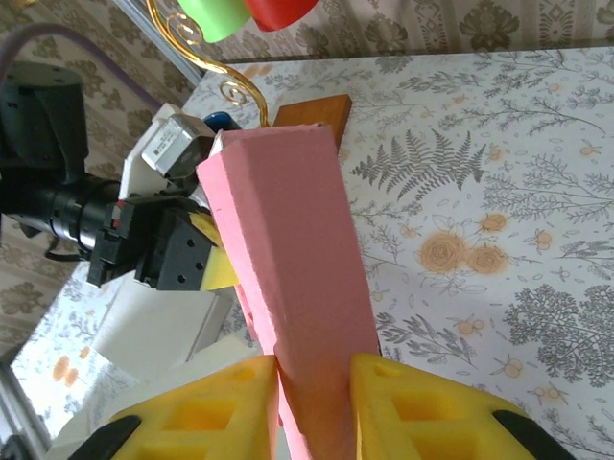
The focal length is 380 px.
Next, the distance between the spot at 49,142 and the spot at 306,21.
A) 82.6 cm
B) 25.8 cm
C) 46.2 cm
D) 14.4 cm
C) 46.2 cm
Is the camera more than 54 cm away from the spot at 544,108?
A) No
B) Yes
A) No
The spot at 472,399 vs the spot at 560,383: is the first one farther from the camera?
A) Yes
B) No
B) No
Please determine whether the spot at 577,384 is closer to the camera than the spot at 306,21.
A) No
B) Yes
B) Yes
